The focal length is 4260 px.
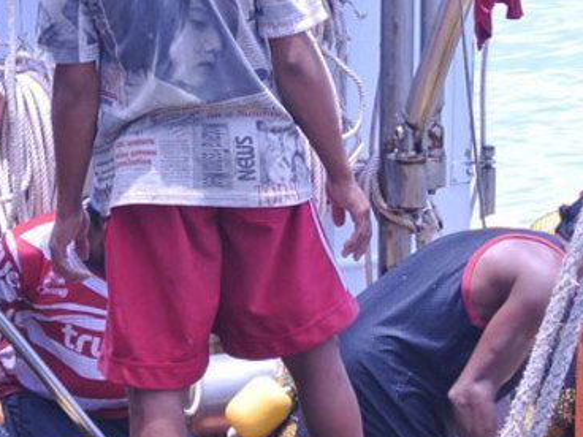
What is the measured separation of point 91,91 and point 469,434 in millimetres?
2226

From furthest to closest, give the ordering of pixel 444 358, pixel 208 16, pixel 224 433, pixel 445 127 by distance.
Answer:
pixel 445 127 → pixel 224 433 → pixel 444 358 → pixel 208 16

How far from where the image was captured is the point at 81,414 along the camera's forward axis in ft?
35.3

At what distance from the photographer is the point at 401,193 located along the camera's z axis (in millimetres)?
12219

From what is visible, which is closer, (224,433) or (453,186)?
(224,433)

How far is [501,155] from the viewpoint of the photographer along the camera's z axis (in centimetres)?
4079

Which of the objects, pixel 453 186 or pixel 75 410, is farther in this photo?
pixel 453 186

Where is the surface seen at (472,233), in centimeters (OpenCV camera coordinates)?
(43, 4, 1010)

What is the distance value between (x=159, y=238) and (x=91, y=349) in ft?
13.4

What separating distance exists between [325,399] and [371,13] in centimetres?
744

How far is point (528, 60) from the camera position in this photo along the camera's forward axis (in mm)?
47245

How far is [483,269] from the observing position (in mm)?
9489

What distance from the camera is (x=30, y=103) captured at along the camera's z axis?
12.6m

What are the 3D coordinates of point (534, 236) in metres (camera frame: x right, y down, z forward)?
(0.54, 0.04, 9.51)

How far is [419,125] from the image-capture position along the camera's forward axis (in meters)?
12.0

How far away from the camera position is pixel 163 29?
697 cm

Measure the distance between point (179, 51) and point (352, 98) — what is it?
774 cm

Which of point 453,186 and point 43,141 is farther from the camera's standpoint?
point 453,186

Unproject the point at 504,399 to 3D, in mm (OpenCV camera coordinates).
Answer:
(506, 430, 10121)

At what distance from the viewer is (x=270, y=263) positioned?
719 centimetres

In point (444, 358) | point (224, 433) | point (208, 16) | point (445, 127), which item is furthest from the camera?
point (445, 127)

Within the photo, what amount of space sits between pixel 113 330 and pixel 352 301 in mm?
552

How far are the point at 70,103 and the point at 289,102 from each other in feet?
1.25
